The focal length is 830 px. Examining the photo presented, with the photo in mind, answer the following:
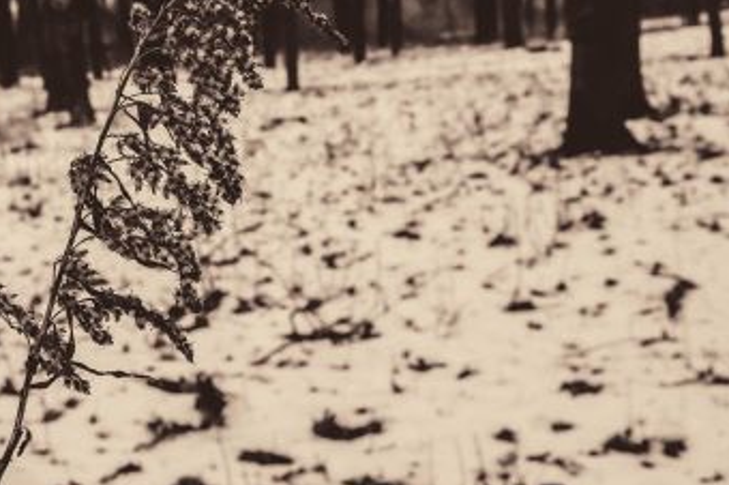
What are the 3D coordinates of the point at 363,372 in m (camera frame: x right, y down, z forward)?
(-0.01, 0.63, 4.06)

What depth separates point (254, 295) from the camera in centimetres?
514

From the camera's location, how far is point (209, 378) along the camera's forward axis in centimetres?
368

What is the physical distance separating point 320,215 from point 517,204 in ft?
5.12

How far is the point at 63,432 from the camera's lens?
3.67m

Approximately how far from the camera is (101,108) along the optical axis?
45.2 ft

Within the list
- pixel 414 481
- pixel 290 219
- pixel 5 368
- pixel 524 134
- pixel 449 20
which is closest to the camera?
pixel 414 481

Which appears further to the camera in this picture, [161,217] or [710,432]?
[710,432]

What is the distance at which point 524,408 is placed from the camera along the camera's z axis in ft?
11.8

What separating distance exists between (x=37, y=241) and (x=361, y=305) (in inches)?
113

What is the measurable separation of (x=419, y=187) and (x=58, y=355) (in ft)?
19.8

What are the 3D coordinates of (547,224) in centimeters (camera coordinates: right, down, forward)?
(130, -13, 596)

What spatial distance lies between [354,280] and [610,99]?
11.9 feet

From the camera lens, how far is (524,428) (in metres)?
3.45

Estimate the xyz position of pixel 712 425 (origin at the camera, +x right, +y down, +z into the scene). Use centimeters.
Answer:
(137, 72, 332)

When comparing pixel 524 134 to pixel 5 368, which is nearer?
pixel 5 368

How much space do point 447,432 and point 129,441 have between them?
1363 millimetres

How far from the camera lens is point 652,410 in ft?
11.4

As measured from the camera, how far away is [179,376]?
412cm

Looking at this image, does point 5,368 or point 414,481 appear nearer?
point 414,481

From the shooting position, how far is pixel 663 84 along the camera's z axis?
12.3 metres

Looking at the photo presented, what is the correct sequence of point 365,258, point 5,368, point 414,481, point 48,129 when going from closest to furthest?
point 414,481, point 5,368, point 365,258, point 48,129

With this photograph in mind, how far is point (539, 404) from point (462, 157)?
16.0 feet
